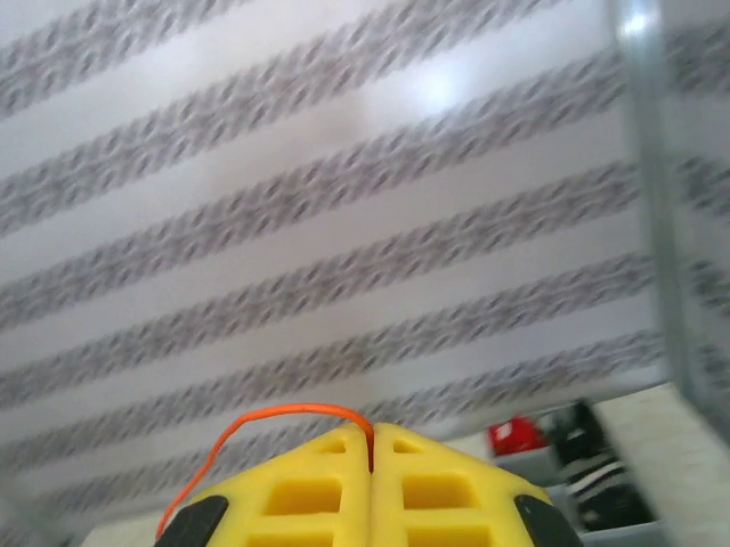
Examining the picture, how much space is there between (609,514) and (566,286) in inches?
11.73

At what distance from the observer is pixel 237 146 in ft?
1.96

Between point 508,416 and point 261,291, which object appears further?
point 508,416

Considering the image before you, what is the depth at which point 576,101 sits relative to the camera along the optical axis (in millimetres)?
552

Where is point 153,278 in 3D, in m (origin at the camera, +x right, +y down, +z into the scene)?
(-0.324, 0.000, 0.683)

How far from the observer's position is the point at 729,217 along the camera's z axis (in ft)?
1.54

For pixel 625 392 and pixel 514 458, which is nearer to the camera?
pixel 514 458

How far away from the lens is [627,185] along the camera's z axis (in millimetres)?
586

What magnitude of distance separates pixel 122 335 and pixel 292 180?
39.0 cm

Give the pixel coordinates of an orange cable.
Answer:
(274, 413)

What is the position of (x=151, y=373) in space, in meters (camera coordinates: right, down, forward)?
(-0.362, 0.160, 0.754)

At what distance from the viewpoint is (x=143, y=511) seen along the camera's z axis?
886mm

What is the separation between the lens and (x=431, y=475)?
0.229 feet

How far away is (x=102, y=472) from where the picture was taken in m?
0.85

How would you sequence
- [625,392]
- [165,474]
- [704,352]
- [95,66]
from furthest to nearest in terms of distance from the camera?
[165,474] → [625,392] → [704,352] → [95,66]

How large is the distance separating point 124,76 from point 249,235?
0.839ft

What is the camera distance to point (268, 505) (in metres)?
0.07

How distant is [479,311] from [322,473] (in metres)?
0.63
